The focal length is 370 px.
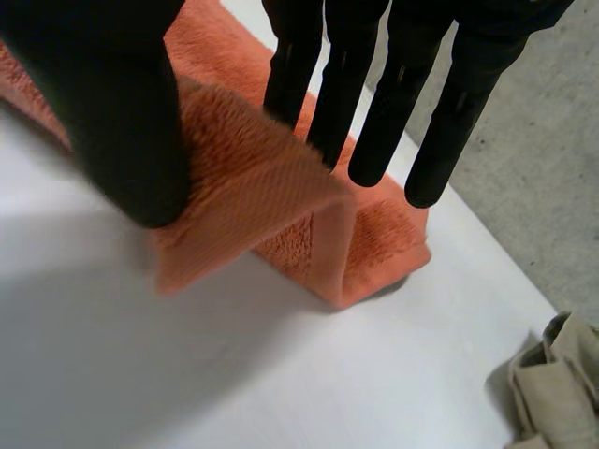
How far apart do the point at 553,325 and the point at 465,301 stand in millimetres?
77

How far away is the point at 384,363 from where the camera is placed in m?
0.180

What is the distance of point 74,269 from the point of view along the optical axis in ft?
0.373

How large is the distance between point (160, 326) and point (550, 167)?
0.583 metres

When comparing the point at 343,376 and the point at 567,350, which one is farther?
the point at 567,350

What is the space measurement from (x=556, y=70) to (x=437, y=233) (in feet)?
1.098

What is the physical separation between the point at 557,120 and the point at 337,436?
0.559 m

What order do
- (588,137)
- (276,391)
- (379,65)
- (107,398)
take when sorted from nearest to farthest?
(107,398), (276,391), (588,137), (379,65)

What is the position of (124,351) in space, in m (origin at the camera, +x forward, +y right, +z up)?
(0.109, -0.051, -0.039)

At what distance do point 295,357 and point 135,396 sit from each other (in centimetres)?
6.3

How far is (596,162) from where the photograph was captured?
1.612 ft

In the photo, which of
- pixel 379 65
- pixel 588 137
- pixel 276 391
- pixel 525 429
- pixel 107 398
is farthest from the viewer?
pixel 379 65

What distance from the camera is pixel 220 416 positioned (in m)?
0.113

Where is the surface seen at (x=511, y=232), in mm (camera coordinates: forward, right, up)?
(560, 329, -17)

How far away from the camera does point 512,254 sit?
0.561m

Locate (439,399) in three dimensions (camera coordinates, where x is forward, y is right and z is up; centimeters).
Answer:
(19.1, 7.5, -9.3)

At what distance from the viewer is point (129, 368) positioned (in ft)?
0.351

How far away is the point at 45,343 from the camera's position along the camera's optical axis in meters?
0.098

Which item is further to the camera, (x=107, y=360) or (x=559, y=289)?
(x=559, y=289)

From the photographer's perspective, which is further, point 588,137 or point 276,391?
point 588,137

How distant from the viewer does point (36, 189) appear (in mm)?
123

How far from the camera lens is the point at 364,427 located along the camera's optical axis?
0.148 metres

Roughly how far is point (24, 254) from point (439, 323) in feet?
0.758
